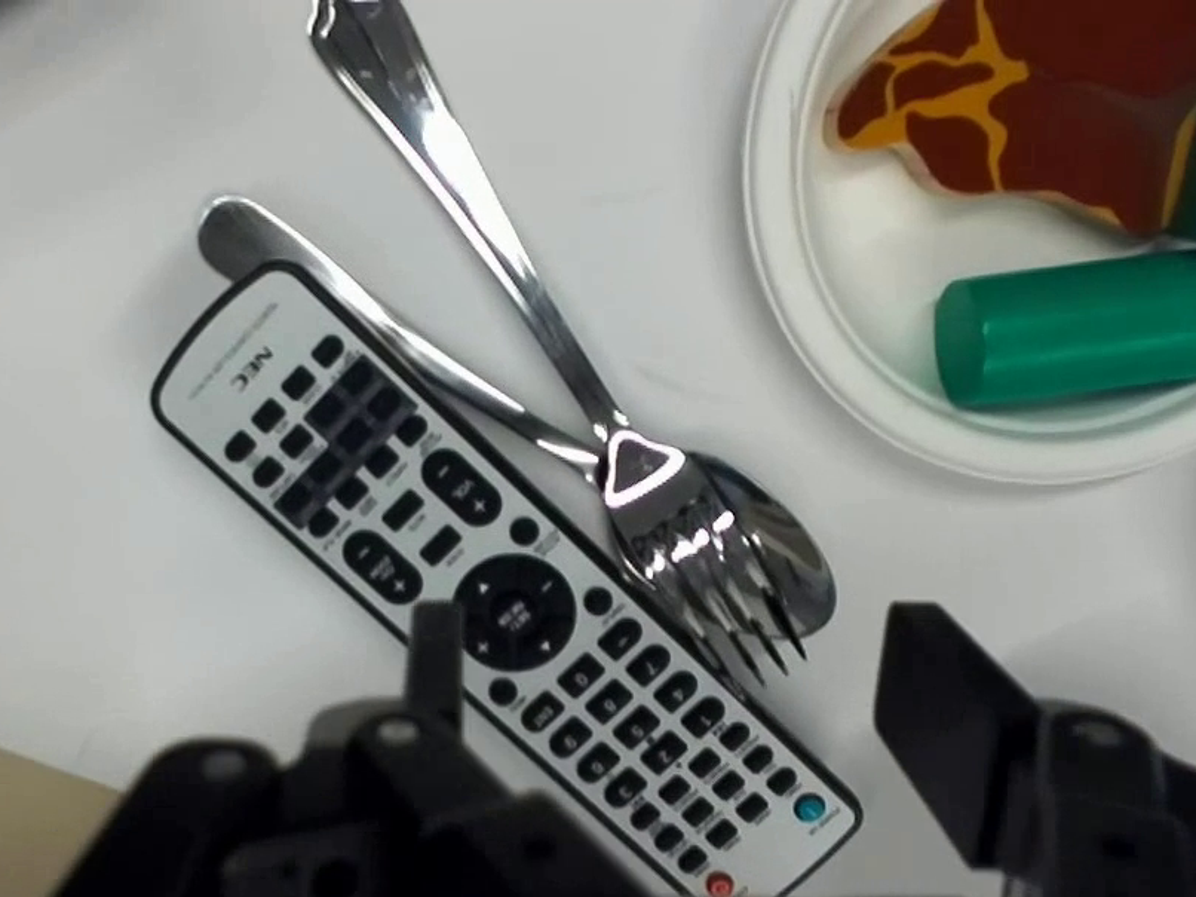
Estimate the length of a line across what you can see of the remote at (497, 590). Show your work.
Actual span ≈ 20.1 cm
Opposite edges: (203, 317), (805, 875)
Apparent span = √((805 - 203)² + (875 - 317)²) = 821 px
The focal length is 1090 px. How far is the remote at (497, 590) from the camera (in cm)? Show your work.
Distance = focal length · actual span / apparent span = 1090 · 20.1 / 821 = 26.7 cm
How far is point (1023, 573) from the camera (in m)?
0.280
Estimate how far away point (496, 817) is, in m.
0.099
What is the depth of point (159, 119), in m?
0.253
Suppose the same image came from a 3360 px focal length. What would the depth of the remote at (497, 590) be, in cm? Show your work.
Distance = focal length · actual span / apparent span = 3360 · 20.1 / 821 = 82.3 cm
